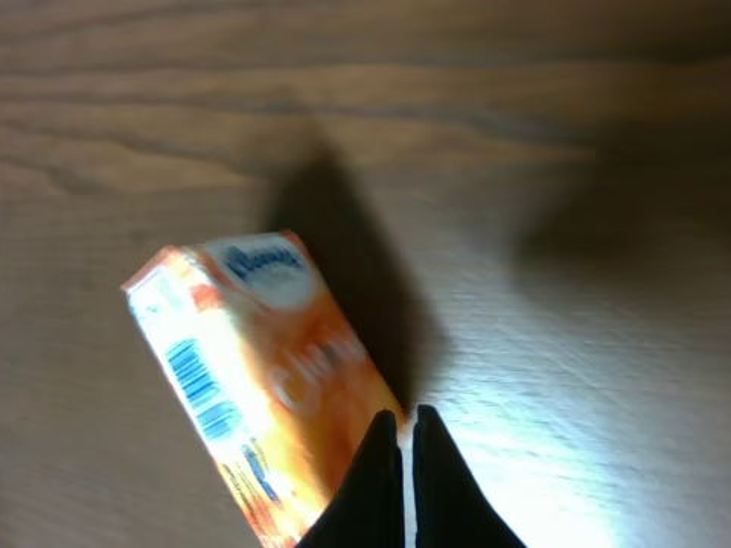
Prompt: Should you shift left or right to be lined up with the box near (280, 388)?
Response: Left.

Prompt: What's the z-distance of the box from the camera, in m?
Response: 0.114 metres.

